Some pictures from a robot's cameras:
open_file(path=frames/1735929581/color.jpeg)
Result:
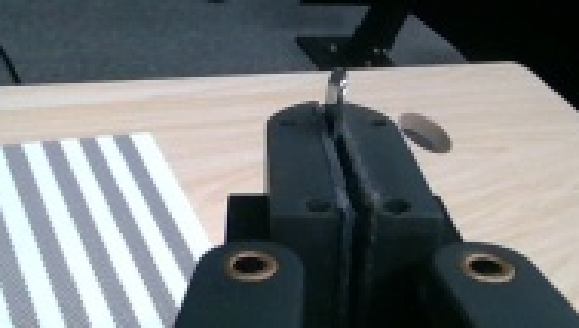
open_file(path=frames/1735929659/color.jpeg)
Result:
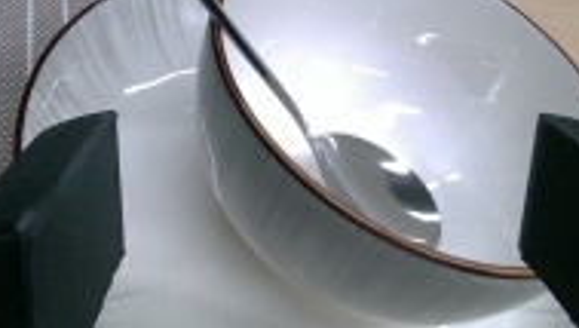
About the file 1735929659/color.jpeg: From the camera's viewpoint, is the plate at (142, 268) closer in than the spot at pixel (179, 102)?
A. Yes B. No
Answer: A
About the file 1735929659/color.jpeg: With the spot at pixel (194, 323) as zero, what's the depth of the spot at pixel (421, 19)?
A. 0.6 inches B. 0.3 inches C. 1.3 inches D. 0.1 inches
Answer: C
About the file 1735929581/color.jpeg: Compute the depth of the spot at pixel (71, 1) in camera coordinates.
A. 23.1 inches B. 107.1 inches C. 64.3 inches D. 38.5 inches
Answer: C
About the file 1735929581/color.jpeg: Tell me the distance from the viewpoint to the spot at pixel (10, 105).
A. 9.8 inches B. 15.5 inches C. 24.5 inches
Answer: B
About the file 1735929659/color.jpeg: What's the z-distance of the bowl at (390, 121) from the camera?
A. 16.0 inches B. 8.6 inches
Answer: B
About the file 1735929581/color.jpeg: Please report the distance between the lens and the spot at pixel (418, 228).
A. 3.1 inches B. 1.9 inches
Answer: A
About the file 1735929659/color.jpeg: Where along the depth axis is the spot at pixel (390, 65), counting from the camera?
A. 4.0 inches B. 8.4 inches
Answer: B
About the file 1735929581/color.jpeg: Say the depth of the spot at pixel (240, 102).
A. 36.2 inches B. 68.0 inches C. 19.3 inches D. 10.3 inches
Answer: C
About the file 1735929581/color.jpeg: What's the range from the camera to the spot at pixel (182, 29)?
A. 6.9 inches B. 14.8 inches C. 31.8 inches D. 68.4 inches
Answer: D
